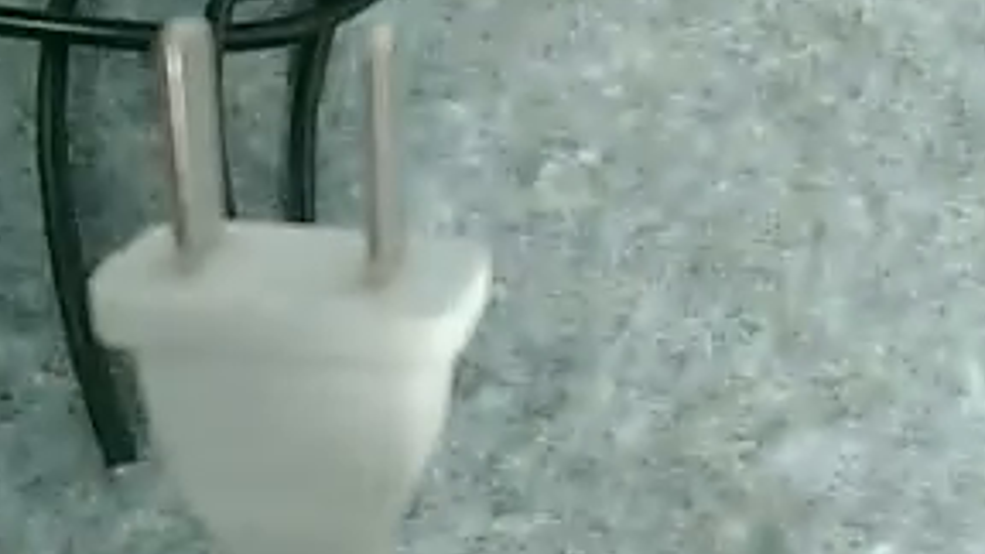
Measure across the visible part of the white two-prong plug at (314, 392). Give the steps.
True size: about 2.2 cm
Endpoints: (93, 332), (443, 427)
Size in the image = sqrt((443 - 93)^2 + (427 - 332)^2) = 363 px
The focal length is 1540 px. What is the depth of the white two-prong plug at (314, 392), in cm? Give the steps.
Depth = focal length * true size / size in the image = 1540 * 2.2 / 363 = 9.3 cm
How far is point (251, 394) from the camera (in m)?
0.095
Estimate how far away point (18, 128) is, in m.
0.209
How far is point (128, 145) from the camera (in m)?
0.211
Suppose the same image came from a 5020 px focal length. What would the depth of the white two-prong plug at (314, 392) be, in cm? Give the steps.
Depth = focal length * true size / size in the image = 5020 * 2.2 / 363 = 30.4 cm
